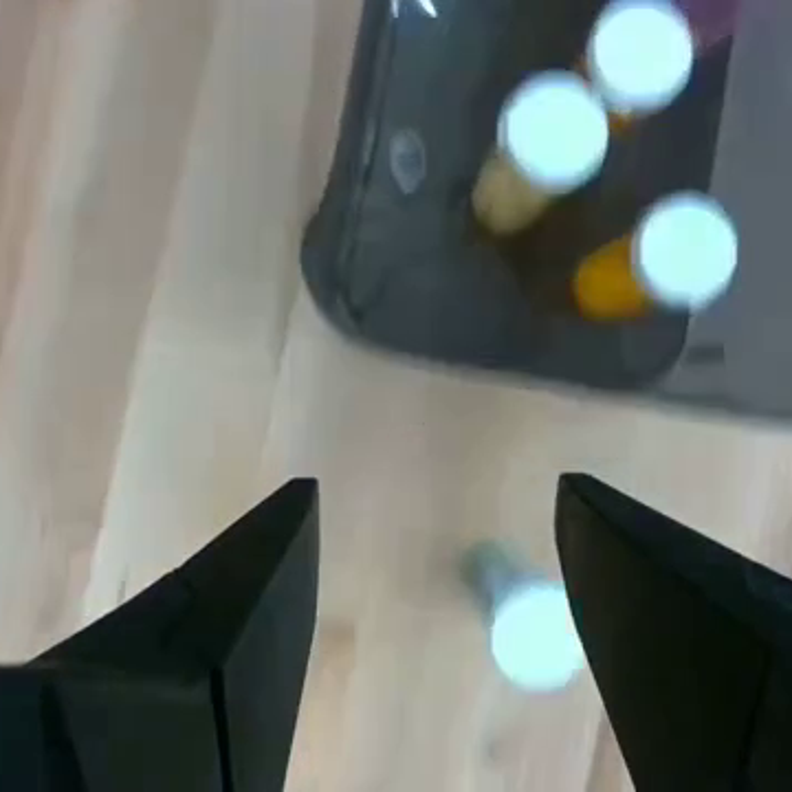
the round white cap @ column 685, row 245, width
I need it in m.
Somewhere near 0.027 meters.
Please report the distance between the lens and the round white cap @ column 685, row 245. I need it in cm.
I'd say 18.3 centimeters.
